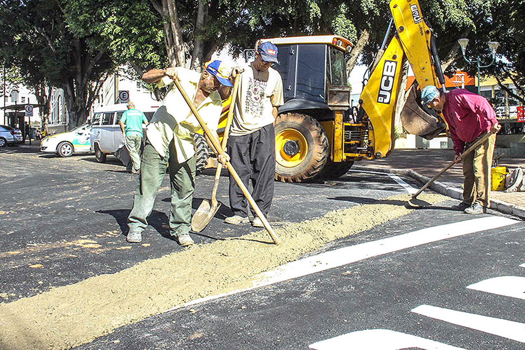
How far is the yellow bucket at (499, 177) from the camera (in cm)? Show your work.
Edge pixels: (499, 166), (499, 191)
Real size ≈ 40.9 cm
Size in pixels = 191 − 166 = 25 px
Focal length ≈ 580 px
Depth = focal length × real size ÷ size in pixels = 580 × 40.9 ÷ 25 = 948.9 cm
